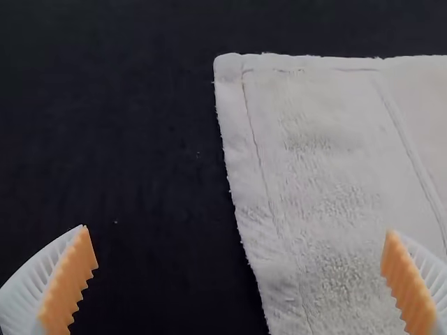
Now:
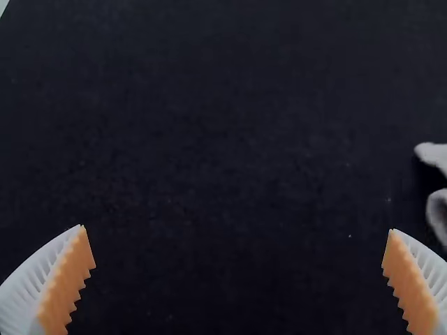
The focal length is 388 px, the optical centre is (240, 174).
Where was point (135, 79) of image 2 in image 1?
[30, 146]
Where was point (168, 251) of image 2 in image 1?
out of view
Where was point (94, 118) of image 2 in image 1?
out of view
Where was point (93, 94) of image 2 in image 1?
out of view
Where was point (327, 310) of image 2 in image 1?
out of view
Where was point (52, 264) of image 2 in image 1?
on the gripper
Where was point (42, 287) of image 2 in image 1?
on the gripper
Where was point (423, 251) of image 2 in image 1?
on the gripper
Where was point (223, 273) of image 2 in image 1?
out of view
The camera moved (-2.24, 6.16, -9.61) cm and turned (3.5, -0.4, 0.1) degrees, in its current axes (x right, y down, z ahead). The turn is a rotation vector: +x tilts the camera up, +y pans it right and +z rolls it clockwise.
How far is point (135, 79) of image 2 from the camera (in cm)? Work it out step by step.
Match in image 1: (30, 146)
Lens distortion: too large to triangulate
Depth ≈ 24.7 cm
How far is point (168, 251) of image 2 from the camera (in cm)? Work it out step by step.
Match in image 1: out of view, so can't triangulate
Depth ≈ 18.8 cm
